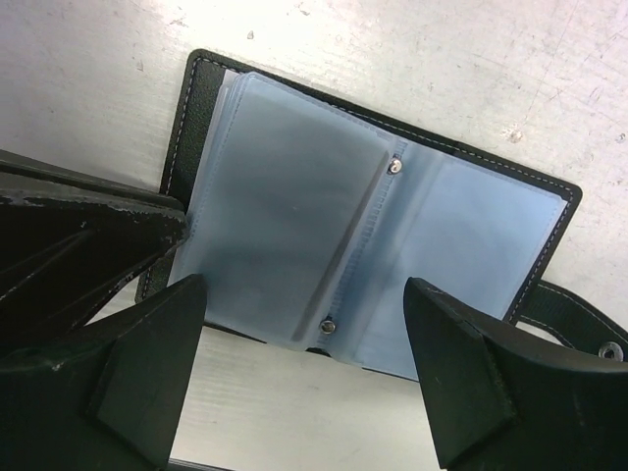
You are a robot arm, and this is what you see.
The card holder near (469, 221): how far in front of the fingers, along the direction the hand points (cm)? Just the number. 2.1
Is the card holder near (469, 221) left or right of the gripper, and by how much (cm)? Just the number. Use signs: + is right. +6.6
